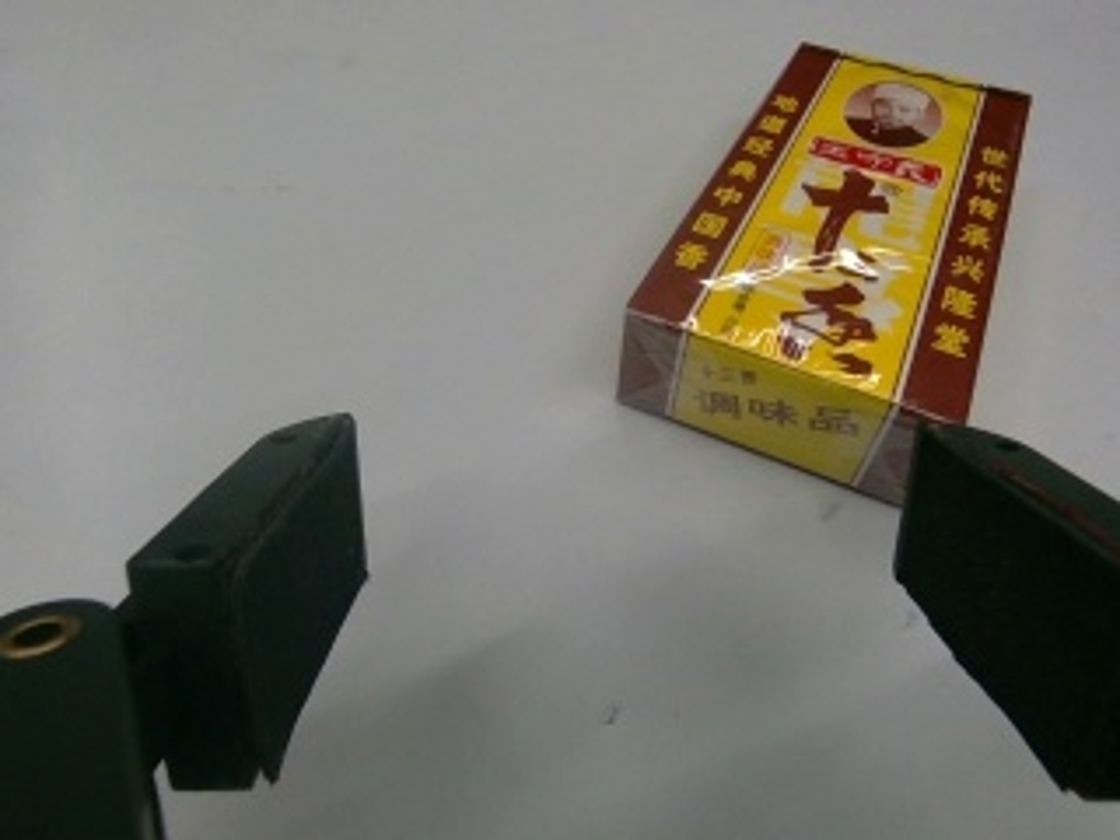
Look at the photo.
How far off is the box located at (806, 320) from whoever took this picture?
0.131m
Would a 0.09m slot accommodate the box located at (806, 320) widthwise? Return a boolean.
true
